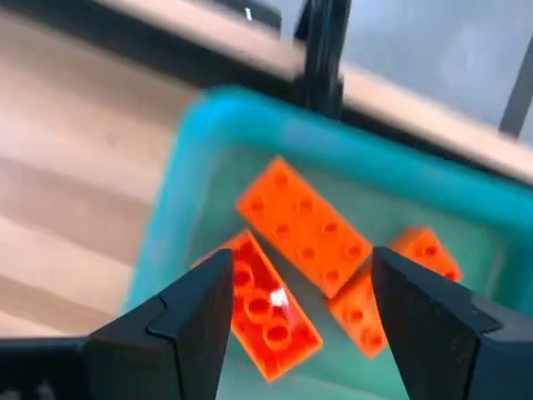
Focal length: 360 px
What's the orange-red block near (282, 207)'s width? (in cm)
3.2 cm
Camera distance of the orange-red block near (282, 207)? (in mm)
170 mm
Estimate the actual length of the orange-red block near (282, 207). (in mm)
65 mm
